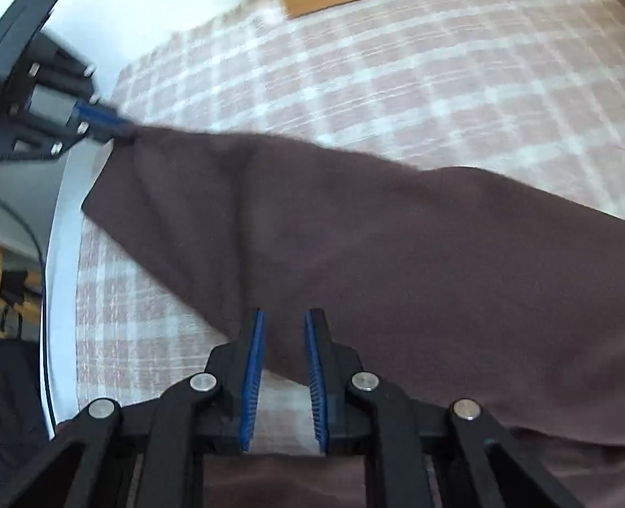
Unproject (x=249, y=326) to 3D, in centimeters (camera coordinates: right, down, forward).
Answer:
(-1.9, 2.3, 10.3)

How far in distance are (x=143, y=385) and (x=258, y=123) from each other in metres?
0.231

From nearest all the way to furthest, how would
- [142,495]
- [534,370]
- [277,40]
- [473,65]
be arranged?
[142,495] → [534,370] → [473,65] → [277,40]

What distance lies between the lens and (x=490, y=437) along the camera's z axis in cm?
5.9

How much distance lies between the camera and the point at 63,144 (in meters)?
0.197

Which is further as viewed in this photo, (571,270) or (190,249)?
(190,249)

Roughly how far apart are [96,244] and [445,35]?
385mm

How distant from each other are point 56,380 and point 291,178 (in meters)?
0.303

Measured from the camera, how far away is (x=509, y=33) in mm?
220

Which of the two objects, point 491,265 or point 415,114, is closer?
point 491,265

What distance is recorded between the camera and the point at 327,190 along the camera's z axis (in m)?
0.208

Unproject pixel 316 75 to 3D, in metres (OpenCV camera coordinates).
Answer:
(0.006, -0.154, 0.264)

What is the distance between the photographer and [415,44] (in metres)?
0.245

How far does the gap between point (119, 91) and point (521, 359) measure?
520mm

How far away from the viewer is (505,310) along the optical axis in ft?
0.515

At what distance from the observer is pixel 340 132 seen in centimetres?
23.8

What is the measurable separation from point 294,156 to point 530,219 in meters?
0.157

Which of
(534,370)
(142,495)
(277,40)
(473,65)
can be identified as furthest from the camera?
(277,40)

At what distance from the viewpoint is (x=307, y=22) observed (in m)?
0.293

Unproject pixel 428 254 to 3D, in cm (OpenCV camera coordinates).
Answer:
(6.2, 0.1, 17.3)

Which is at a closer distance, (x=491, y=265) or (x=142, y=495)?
(x=142, y=495)

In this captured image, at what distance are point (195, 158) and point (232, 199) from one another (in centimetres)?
5.3

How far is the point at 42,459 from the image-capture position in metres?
0.043
